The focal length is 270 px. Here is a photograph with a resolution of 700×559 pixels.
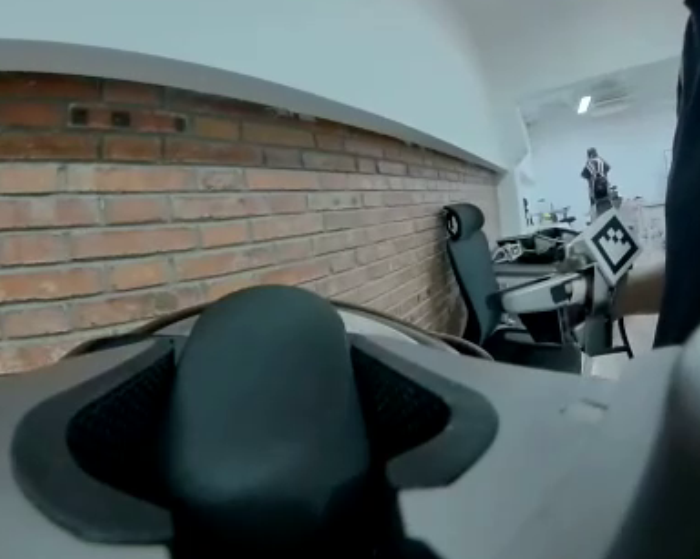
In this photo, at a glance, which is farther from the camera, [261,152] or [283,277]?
[283,277]

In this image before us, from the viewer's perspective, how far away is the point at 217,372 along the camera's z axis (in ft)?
0.315

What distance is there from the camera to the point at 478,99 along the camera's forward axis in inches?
67.79

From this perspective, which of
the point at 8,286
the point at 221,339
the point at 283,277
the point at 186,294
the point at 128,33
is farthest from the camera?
the point at 283,277

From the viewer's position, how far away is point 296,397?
0.100 metres

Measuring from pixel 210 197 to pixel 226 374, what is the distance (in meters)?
0.482

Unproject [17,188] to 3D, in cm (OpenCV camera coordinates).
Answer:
(-48.8, -10.4, 19.9)

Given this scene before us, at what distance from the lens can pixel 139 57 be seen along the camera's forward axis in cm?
22.4

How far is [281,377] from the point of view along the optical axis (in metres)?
0.101

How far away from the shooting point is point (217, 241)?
0.501 m

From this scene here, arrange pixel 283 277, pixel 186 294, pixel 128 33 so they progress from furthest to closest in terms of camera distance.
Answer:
pixel 283 277, pixel 186 294, pixel 128 33

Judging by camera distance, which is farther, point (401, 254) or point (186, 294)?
point (401, 254)

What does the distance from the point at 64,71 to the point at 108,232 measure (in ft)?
0.929

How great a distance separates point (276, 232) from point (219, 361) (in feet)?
1.806

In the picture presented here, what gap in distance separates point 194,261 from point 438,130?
104.1cm

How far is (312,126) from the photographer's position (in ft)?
2.221

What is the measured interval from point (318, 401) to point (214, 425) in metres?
0.038

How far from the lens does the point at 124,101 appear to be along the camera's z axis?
11.89 inches

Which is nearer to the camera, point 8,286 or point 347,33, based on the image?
point 8,286

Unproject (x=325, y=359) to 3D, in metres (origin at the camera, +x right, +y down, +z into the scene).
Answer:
(-0.009, 0.031, 0.110)

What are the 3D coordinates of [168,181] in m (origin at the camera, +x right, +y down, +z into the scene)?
(-0.325, -0.171, 0.402)

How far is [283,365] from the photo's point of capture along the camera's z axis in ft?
0.341

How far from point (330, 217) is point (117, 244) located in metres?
0.544
